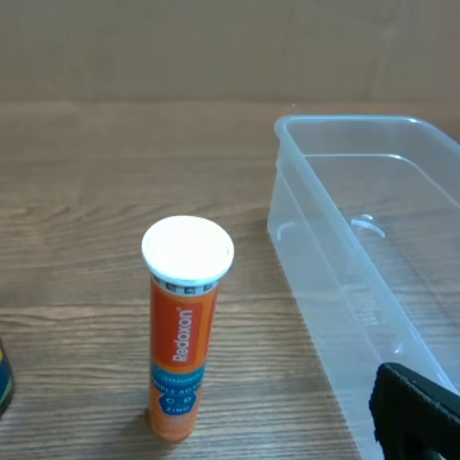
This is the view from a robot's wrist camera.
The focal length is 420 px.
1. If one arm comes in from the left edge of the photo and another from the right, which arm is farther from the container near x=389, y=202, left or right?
Left
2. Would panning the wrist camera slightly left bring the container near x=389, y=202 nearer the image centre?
No
